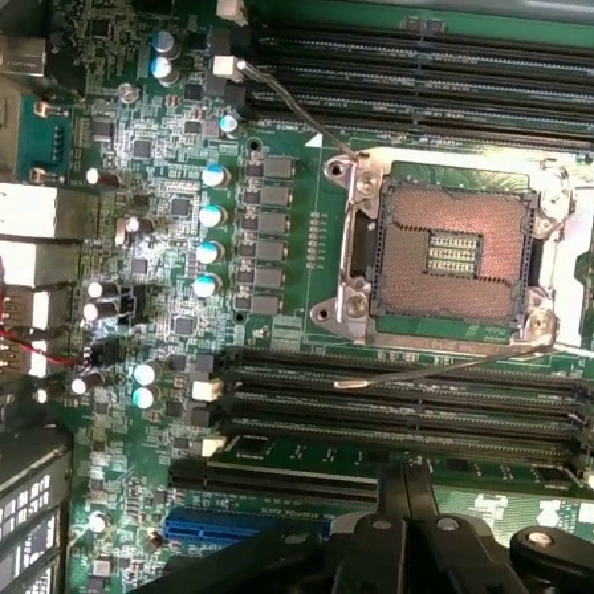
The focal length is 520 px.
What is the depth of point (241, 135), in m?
0.200
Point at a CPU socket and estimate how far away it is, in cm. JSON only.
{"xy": [475, 256], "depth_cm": 20.1}
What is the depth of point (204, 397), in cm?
18.8
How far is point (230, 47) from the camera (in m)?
0.185
